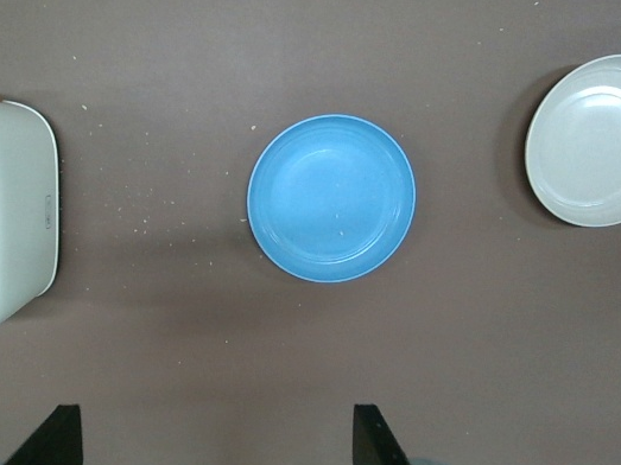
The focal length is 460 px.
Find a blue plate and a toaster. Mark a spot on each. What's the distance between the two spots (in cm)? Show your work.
Blue plate: at (330, 198), depth ≈ 55.7 cm
Toaster: at (8, 212), depth ≈ 42.3 cm
Difference in the image plane ≈ 32.2 cm
Depth difference = 55.7 - 42.3 = 13.4 cm
Total distance = sqrt(difference in the image plane^2 + depth difference^2) = sqrt(32.2^2 + 13.4^2) = 34.9 cm
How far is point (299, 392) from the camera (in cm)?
62.0
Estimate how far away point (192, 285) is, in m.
0.582
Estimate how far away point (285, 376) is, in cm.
61.5
